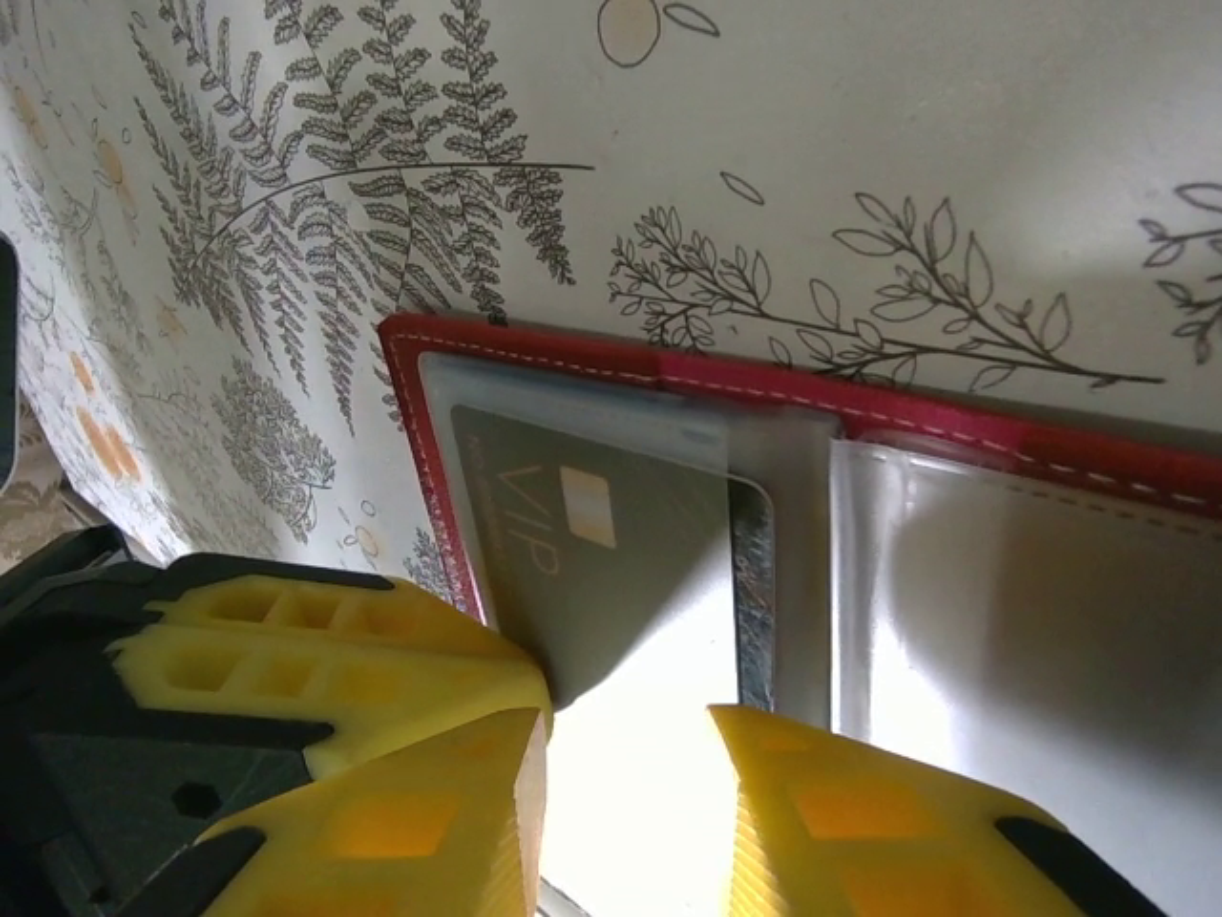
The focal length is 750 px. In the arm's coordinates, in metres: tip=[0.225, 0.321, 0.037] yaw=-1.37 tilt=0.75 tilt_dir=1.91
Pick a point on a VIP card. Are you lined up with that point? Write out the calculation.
VIP card: pixel (631, 767)
Where the gripper would land, going straight down: (704, 668)
Gap right in the image: about -0.017 m
Gap up in the image: about -0.040 m
Image right, in the arm's axes = (cos(yaw), sin(yaw)) = (cos(-1.37), sin(-1.37)) = (0.199, -0.980)
Image up, in the arm's axes = (-sin(yaw), cos(yaw)) = (0.980, 0.199)
Move = gap right * image right + gap up * image up = -0.017 * (0.199, -0.980) + (-0.040) * (0.980, 0.199) = (-0.043, 0.009) m
Target = tip + move = (0.225, 0.321) + (-0.043, 0.009) = (0.182, 0.330) m
Distance to move = sqrt((-0.043)^2 + 0.009^2) = 0.044 m
Lined up (within 0.02 m)? 0.044 >= 0.02, so no
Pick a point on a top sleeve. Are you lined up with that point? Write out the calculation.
Top sleeve: pixel (594, 554)
Where the gripper would land, going straight down: (704, 668)
Gap right in the image: about -0.018 m
Gap up in the image: about 0.012 m
Image right, in the arm's axes = (cos(yaw), sin(yaw)) = (cos(-1.37), sin(-1.37)) = (0.199, -0.980)
Image up, in the arm's axes = (-sin(yaw), cos(yaw)) = (0.980, 0.199)
Move = gap right * image right + gap up * image up = -0.018 * (0.199, -0.980) + 0.012 * (0.980, 0.199) = (0.008, 0.020) m
Target = tip + move = (0.225, 0.321) + (0.008, 0.020) = (0.233, 0.341) m
Distance to move = sqrt(0.008^2 + 0.020^2) = 0.022 m
Lined up (within 0.02 m)? 0.022 >= 0.02, so no
